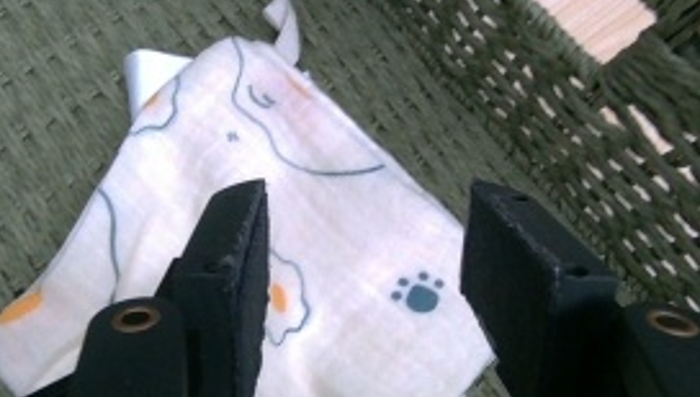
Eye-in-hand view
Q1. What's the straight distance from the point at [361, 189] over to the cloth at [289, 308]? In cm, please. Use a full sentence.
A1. The point at [361, 189] and the cloth at [289, 308] sit about 4.8 cm from each other.

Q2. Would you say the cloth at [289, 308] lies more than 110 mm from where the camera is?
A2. yes

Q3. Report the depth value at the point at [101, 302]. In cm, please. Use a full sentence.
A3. Seen from the camera, the point at [101, 302] lies at a depth of 17.7 cm.

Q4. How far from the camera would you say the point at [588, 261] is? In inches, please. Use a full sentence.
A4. The point at [588, 261] is at a depth of 3.0 in.

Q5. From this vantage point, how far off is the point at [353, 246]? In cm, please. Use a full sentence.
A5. The camera sees the point at [353, 246] at a depth of 19.5 cm.

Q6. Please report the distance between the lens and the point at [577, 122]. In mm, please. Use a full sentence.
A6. The point at [577, 122] is at a depth of 188 mm.

